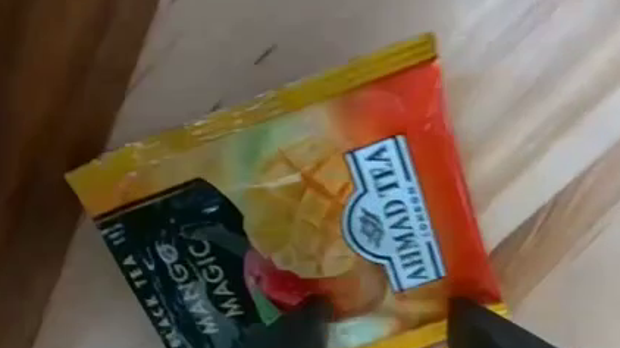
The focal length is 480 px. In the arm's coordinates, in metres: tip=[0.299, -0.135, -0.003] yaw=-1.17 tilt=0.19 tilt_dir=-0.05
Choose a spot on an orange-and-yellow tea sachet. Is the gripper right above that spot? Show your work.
Orange-and-yellow tea sachet: at (304, 222)
Spot straight below the gripper: (395, 321)
Error right in the image ≈ -0.021 m
Error up in the image ≈ 0.025 m
Image right, in the arm's axes = (cos(yaw), sin(yaw)) = (cos(-1.17), sin(-1.17)) = (0.390, -0.921)
Image up, in the arm's axes = (-sin(yaw), cos(yaw)) = (0.921, 0.390)
Move = error right × image right + error up × image up = -0.021 × (0.390, -0.921) + 0.025 × (0.921, 0.390) = (0.015, 0.029) m
Goal = tip + move = (0.299, -0.135) + (0.015, 0.029) = (0.314, -0.106) m
Distance to move = √(0.015² + 0.029²) = 0.033 m
Lined up (within 0.02 m)? 0.033 ≥ 0.02, so no
